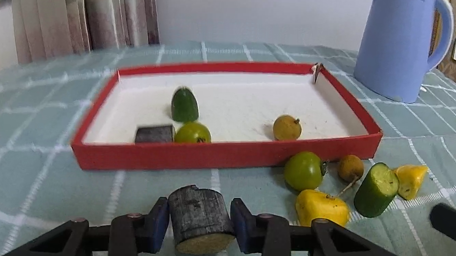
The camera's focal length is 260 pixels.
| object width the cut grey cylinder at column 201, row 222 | 2.9 cm. |
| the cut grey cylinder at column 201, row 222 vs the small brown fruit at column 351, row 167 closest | The cut grey cylinder. |
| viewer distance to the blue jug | 33.7 cm. |
